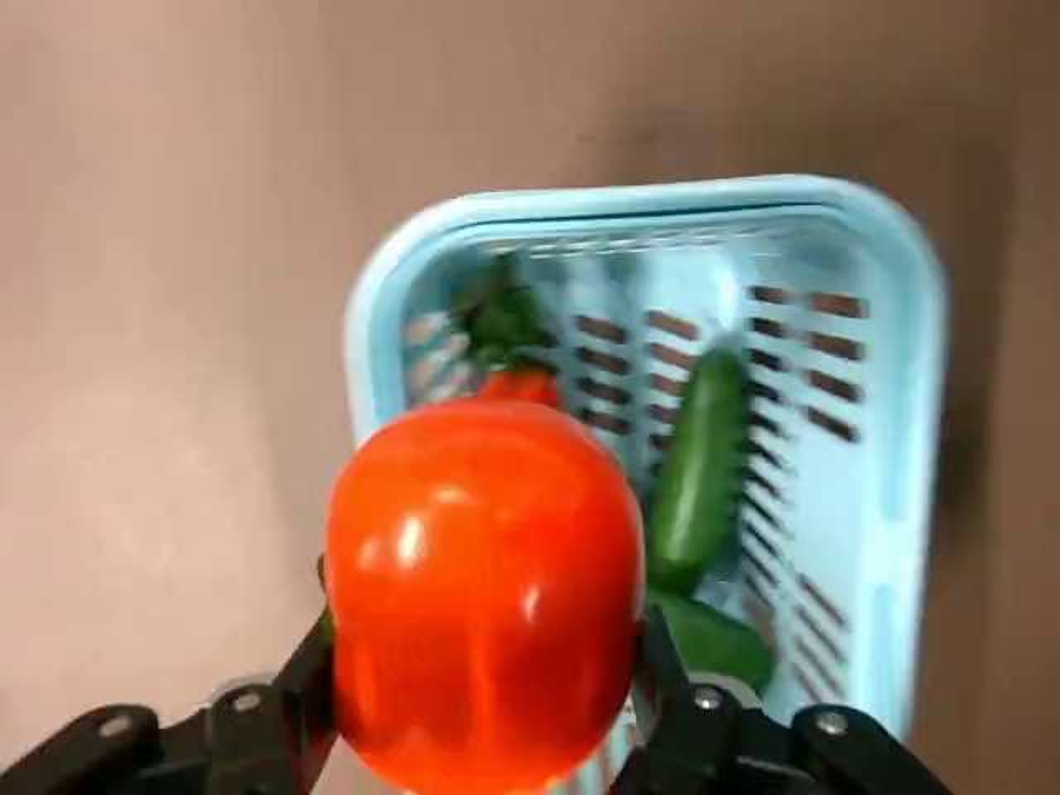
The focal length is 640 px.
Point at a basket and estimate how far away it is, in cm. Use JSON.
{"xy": [663, 202], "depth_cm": 20.5}
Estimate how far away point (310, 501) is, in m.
0.390
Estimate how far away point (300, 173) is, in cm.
34.6
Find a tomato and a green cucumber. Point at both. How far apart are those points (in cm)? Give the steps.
Tomato: pixel (484, 587), depth ≈ 10.9 cm
Green cucumber: pixel (699, 466), depth ≈ 34.0 cm
Offset in the image plane ≈ 9.7 cm
Depth offset = 34.0 - 10.9 = 23.1 cm
Total distance = √(offset in the image plane² + depth offset²) = √(9.7² + 23.1²) = 25.1 cm
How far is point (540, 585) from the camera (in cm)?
11.1
